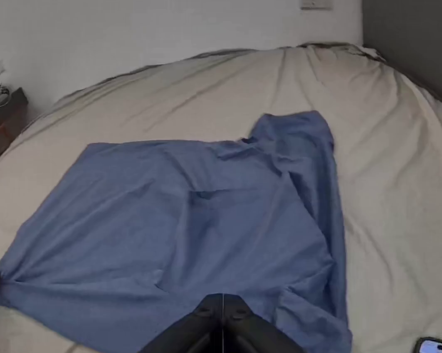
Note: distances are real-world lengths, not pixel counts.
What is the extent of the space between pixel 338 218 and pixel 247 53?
3.417ft

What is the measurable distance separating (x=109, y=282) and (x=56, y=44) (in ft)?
5.193

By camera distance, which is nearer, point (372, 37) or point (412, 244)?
point (412, 244)

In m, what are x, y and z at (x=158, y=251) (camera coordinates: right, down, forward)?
(-0.090, 0.105, 0.319)

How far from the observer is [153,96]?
82.6 centimetres

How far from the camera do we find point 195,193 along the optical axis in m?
0.391

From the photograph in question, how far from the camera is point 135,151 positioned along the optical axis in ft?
1.765

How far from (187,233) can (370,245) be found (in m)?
0.252

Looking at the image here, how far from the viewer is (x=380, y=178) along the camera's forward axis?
1.123 ft

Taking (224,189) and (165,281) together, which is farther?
(224,189)

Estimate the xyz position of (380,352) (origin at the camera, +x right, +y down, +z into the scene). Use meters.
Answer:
(0.171, 0.181, 0.164)

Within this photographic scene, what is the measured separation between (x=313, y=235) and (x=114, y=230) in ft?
1.018

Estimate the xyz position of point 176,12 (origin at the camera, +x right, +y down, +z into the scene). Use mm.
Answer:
(-231, -870, 1048)

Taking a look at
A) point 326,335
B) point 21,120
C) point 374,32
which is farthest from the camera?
point 21,120

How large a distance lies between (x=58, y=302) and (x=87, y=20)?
57.24 inches

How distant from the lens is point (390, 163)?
0.362 m

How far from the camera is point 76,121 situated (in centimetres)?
85.2

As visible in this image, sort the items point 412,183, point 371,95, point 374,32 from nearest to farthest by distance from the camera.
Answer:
point 412,183
point 371,95
point 374,32

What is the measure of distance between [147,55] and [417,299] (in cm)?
148.0

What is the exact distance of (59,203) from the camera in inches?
17.86

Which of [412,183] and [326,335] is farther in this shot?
[412,183]

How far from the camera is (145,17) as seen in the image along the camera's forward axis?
41.98 inches

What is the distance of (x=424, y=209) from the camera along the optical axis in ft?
0.911
